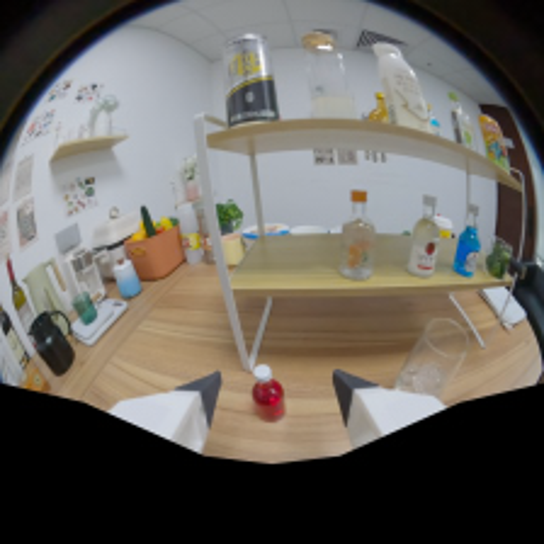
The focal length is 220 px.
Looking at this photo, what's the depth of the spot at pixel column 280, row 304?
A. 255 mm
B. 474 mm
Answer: B
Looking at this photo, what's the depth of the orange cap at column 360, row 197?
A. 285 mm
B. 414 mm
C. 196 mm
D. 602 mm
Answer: C
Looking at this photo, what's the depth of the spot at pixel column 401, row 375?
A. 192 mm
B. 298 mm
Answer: A
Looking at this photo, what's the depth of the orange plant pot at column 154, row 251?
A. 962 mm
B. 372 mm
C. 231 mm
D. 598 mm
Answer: D
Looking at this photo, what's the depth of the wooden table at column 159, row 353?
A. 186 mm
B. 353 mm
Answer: B
